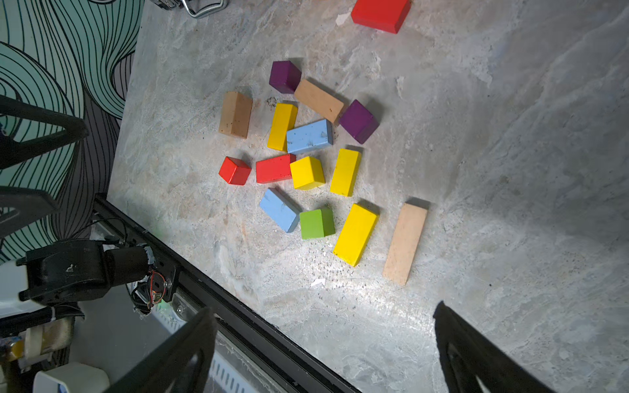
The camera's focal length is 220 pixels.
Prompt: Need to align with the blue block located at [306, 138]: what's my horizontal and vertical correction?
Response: That's 1.9 centimeters left and 2.1 centimeters up.

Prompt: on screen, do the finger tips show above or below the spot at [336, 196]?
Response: In the photo, the finger tips are below the spot at [336, 196].

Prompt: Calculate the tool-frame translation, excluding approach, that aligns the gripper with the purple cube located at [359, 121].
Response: It's 4.1 centimeters right and 4.6 centimeters up.

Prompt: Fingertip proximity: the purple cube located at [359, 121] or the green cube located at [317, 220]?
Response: The green cube is closer.

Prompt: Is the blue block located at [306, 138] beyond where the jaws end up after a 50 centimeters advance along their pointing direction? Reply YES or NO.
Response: NO

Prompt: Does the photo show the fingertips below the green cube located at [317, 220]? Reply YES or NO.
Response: YES.

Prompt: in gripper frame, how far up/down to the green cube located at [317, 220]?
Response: Move 5.1 centimeters down.

